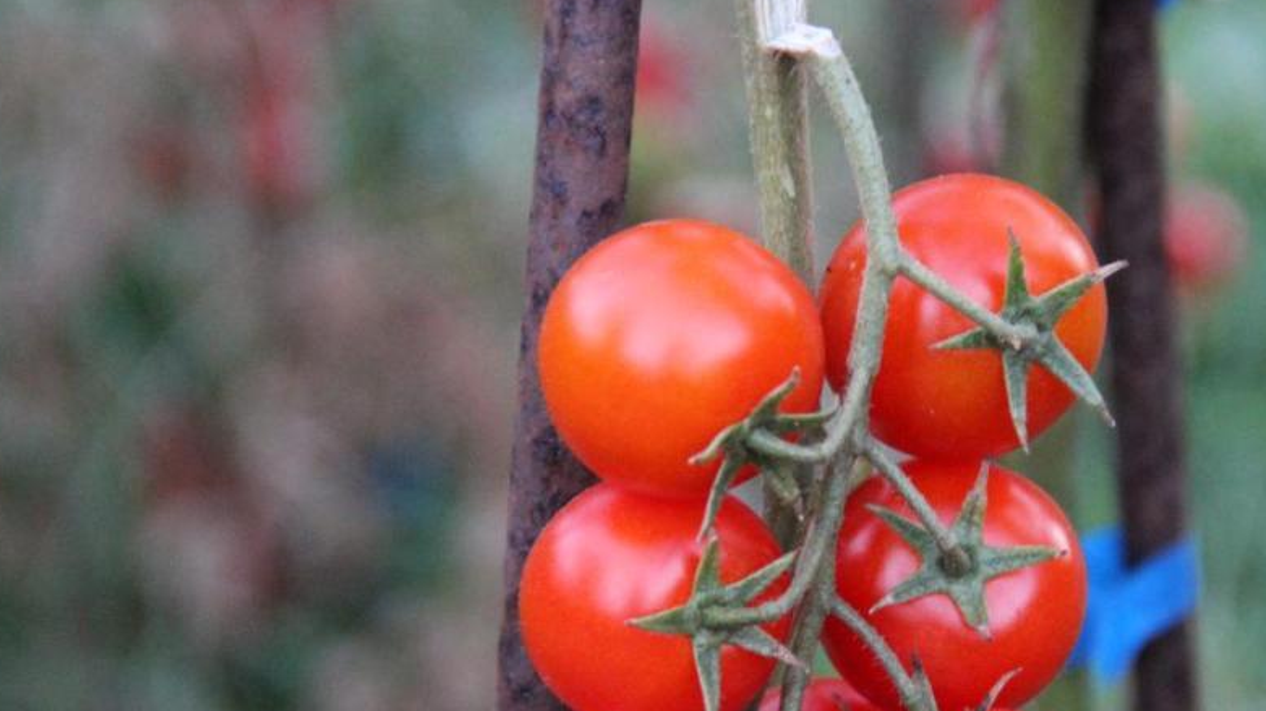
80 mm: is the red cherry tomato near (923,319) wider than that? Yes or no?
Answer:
no
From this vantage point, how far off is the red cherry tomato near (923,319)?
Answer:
336 mm
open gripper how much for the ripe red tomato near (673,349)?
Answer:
31 mm
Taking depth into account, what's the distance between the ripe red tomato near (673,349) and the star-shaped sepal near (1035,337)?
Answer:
39 mm
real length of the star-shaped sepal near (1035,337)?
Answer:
23 mm
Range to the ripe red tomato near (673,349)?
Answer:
324 mm
